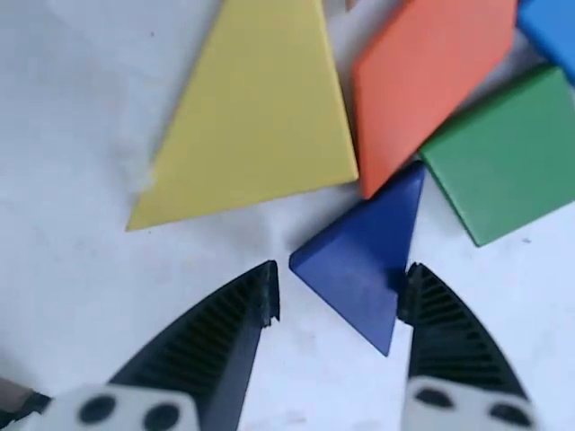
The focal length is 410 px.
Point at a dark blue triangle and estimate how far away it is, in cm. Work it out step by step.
Location: (359, 261)
Endpoints: (309, 240), (406, 259)
Size in pixels = sqrt((406 - 309)**2 + (259 - 240)**2) = 99 px
Physical size ~ 3.3 cm
Depth = focal length * physical size / size in pixels = 410 * 3.3 / 99 = 13.7 cm
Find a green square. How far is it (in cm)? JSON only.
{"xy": [503, 153], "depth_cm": 11.9}
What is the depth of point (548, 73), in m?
0.110
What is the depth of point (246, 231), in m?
0.141
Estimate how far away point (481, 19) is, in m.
0.103
